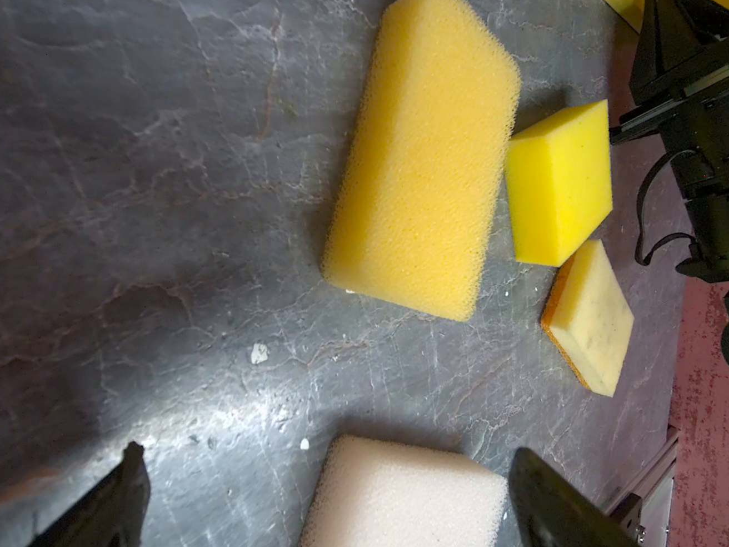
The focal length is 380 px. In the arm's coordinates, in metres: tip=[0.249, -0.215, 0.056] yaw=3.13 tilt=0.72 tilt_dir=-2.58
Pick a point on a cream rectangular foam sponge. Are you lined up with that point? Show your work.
Cream rectangular foam sponge: pixel (405, 511)
Going straight down, the gripper lands at: (243, 401)
Offset right in the picture ~ 0.058 m
Offset up in the picture ~ -0.051 m
Picture right, in the arm's axes = (cos(yaw), sin(yaw)) = (cos(3.13), sin(3.13)) = (-1.000, 0.012)
Picture up, in the arm's axes = (-sin(yaw), cos(yaw)) = (-0.012, -1.000)
Move = offset right * picture right + offset up * picture up = 0.058 * (-1.000, 0.012) + (-0.051) * (-0.012, -1.000) = (-0.057, 0.052) m
New position = tip + move = (0.249, -0.215) + (-0.057, 0.052) = (0.192, -0.163) m
Length of the move = sqrt((-0.057)**2 + 0.052**2) = 0.077 m
Lined up (within 0.02 m)? 0.077 >= 0.02, so no
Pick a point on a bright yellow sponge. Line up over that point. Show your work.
Bright yellow sponge: pixel (417, 203)
Going straight down, the gripper lands at: (243, 401)
Offset right in the picture ~ 0.057 m
Offset up in the picture ~ 0.066 m
Picture right, in the arm's axes = (cos(yaw), sin(yaw)) = (cos(3.13), sin(3.13)) = (-1.000, 0.012)
Picture up, in the arm's axes = (-sin(yaw), cos(yaw)) = (-0.012, -1.000)
Move = offset right * picture right + offset up * picture up = 0.057 * (-1.000, 0.012) + 0.066 * (-0.012, -1.000) = (-0.058, -0.065) m
New position = tip + move = (0.249, -0.215) + (-0.058, -0.065) = (0.191, -0.280) m
Length of the move = sqrt((-0.058)**2 + (-0.065)**2) = 0.087 m
Lined up before the move (within 0.02 m)? 0.087 >= 0.02, so no
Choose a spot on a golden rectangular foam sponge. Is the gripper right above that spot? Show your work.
Golden rectangular foam sponge: pixel (587, 321)
Going straight down, the gripper lands at: (243, 401)
Offset right in the picture ~ 0.244 m
Offset up in the picture ~ -0.006 m, after correcting for the viewing angle (in raw pixels, the point is above the landing spot)
Picture right, in the arm's axes = (cos(yaw), sin(yaw)) = (cos(3.13), sin(3.13)) = (-1.000, 0.012)
Picture up, in the arm's axes = (-sin(yaw), cos(yaw)) = (-0.012, -1.000)
Move = offset right * picture right + offset up * picture up = 0.244 * (-1.000, 0.012) + (-0.006) * (-0.012, -1.000) = (-0.244, 0.009) m
New position = tip + move = (0.249, -0.215) + (-0.244, 0.009) = (0.005, -0.206) m
Length of the move = sqrt((-0.244)**2 + 0.009**2) = 0.244 m
Lined up (within 0.02 m)? 0.244 >= 0.02, so no
